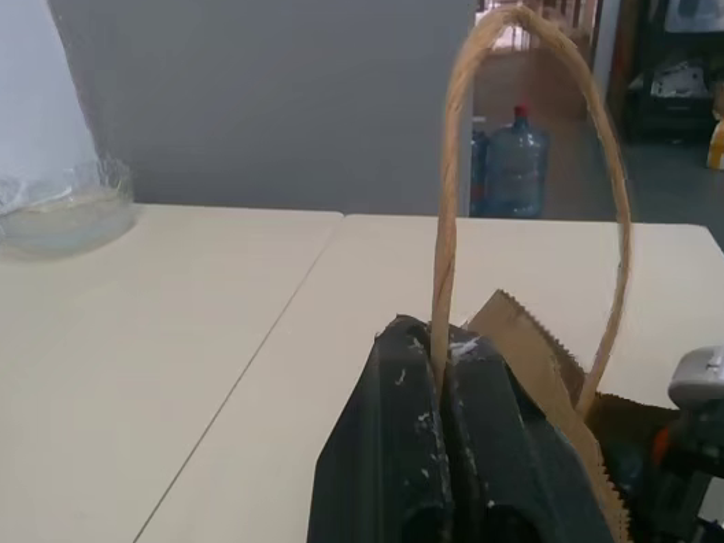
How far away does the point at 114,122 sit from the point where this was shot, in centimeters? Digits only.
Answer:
79.9
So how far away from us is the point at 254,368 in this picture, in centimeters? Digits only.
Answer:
41.8
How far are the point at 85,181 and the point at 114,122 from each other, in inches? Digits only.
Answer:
4.5
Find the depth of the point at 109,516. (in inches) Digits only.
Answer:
12.1
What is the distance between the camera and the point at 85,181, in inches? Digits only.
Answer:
29.1
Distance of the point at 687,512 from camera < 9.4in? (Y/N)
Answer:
Y
